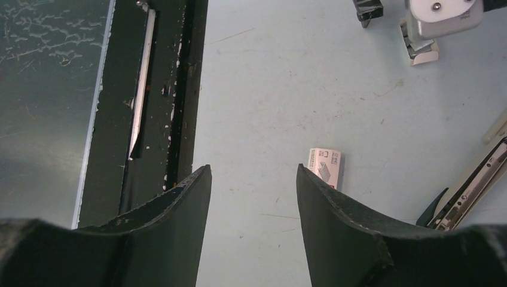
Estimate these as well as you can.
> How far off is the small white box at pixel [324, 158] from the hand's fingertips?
176 mm
